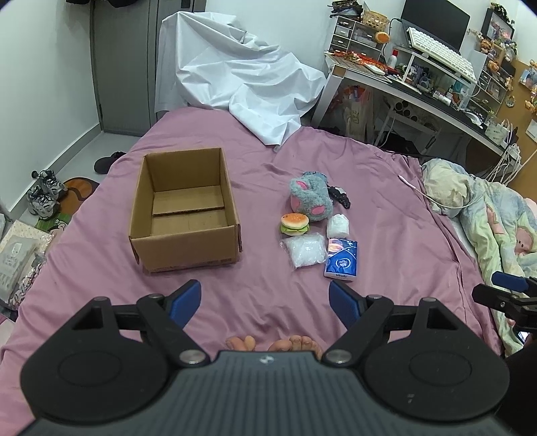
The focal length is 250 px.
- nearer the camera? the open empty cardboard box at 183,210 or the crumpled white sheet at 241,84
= open empty cardboard box
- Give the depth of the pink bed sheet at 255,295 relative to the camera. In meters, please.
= 0.370
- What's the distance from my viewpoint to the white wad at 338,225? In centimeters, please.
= 44.1
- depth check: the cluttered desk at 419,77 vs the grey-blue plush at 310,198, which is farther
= cluttered desk
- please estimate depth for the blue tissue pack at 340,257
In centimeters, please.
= 40.5
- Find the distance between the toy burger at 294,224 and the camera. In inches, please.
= 16.8
